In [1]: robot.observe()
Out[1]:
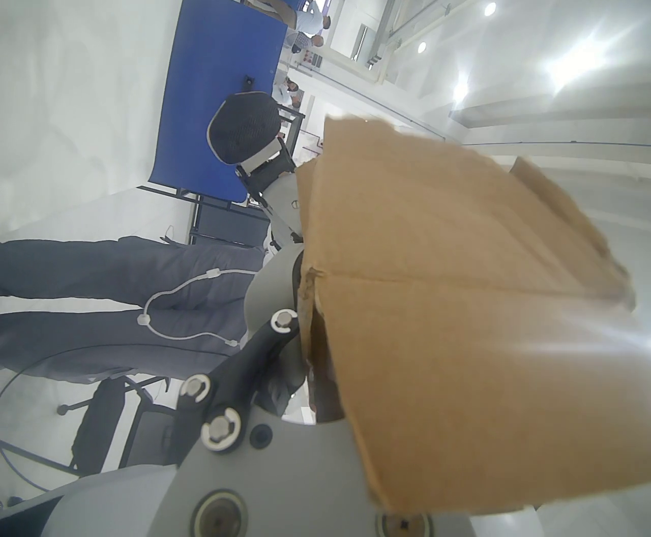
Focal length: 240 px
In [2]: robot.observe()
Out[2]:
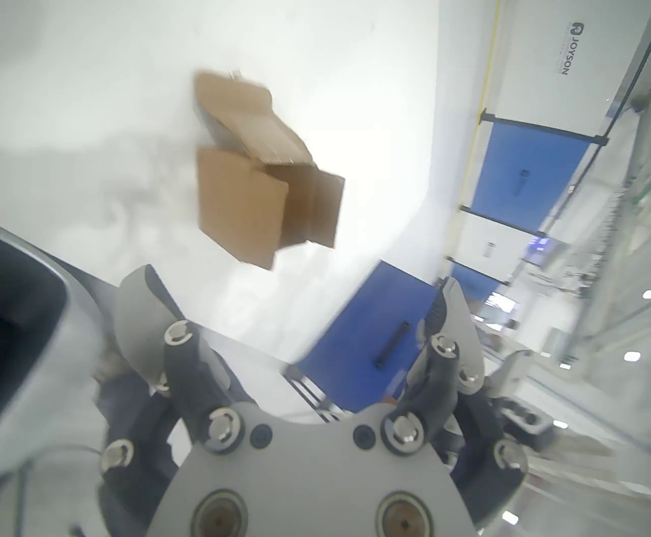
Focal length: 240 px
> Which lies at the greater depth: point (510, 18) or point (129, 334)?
point (510, 18)
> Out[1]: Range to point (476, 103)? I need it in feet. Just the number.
13.3
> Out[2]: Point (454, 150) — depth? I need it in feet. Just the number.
8.2
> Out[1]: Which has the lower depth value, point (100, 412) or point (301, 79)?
point (100, 412)
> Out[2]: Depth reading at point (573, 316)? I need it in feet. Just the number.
15.5
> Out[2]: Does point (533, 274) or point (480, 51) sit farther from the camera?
point (533, 274)
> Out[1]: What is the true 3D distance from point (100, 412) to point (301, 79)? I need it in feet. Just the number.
18.3
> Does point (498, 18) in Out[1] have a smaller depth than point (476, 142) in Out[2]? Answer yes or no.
No
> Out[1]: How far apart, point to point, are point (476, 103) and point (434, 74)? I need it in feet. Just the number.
3.7
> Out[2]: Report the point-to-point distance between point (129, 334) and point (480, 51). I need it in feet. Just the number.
9.9
